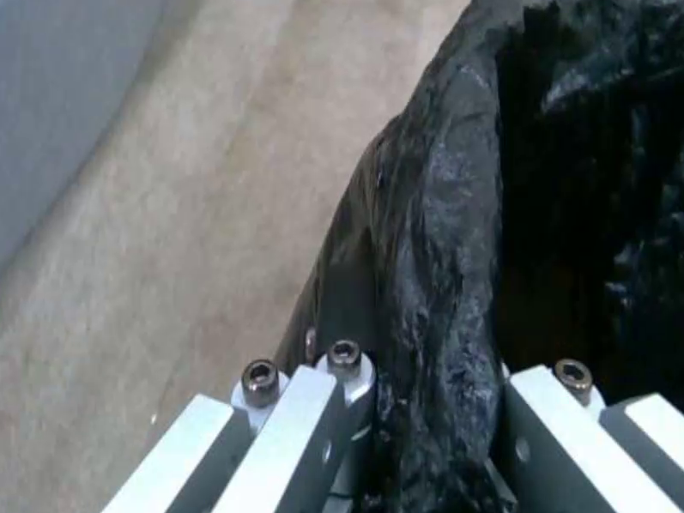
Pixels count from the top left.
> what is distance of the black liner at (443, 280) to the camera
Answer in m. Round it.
Close to 0.10 m.
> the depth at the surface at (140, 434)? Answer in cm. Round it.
37 cm or so.
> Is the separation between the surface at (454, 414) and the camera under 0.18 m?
yes
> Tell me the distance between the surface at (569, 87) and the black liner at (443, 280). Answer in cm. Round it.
Straight line: 10 cm.
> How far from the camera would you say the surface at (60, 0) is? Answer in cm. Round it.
It's roughly 35 cm from the lens.
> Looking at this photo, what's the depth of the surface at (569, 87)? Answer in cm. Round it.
The surface at (569, 87) sits about 16 cm away.
